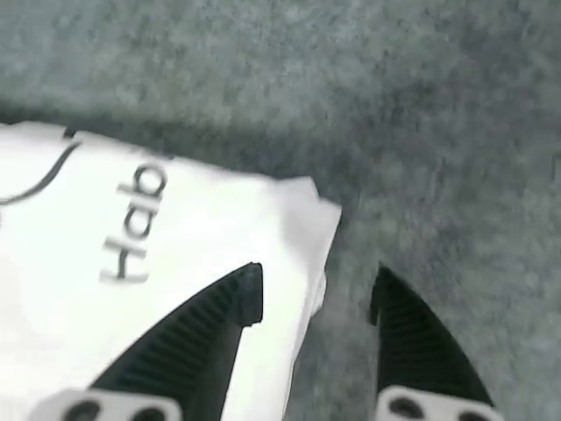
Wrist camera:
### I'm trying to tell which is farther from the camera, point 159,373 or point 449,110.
point 449,110

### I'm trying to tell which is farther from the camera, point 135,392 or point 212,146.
point 212,146

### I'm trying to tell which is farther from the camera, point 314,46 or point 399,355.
point 314,46

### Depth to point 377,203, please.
0.188 m

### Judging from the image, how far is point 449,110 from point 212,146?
0.106 m

